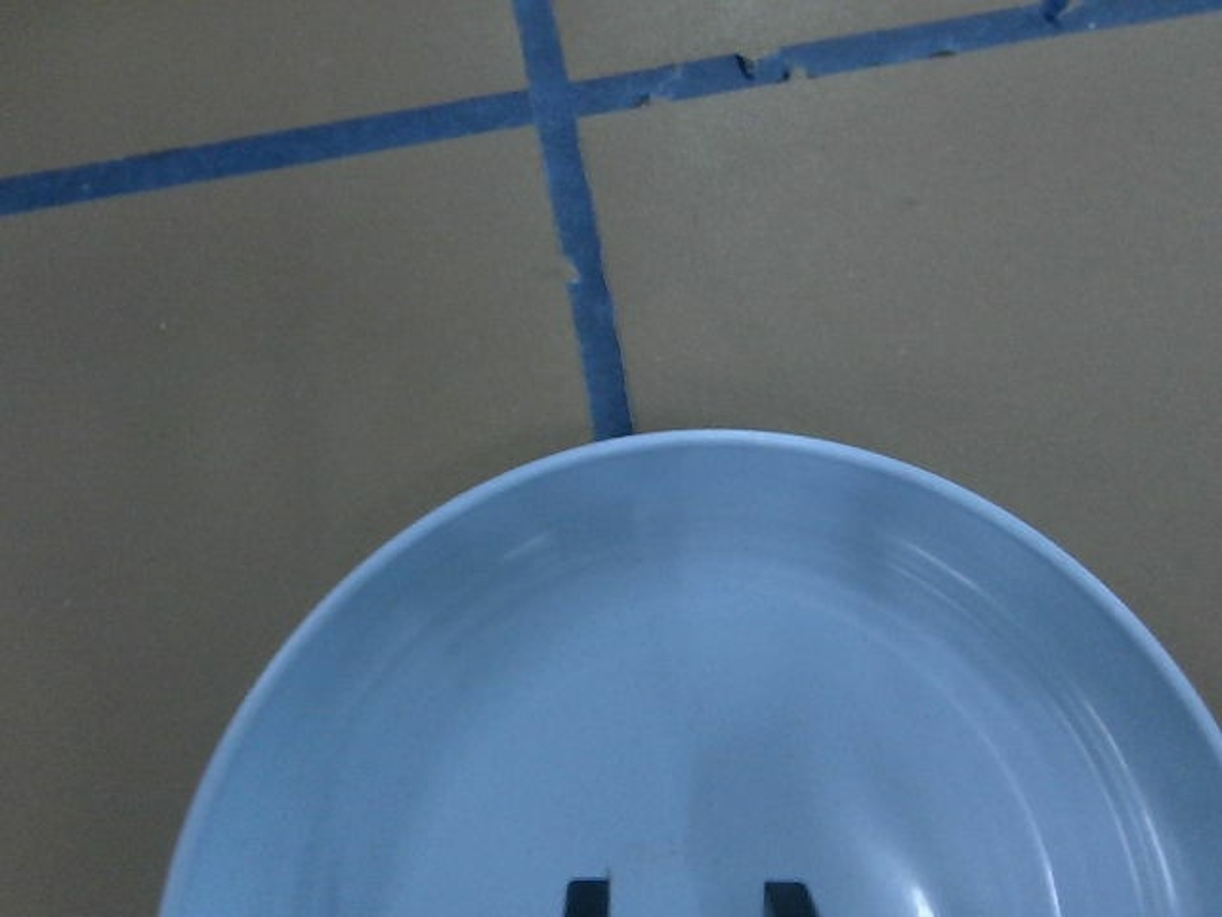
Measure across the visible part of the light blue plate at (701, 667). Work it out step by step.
True size: about 16.9 cm
Edges: (266, 674), (1179, 674)
Size in the image = 1179 - 266 = 913 px
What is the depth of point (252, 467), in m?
0.199
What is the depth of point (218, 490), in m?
0.198
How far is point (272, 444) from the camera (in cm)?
20.0
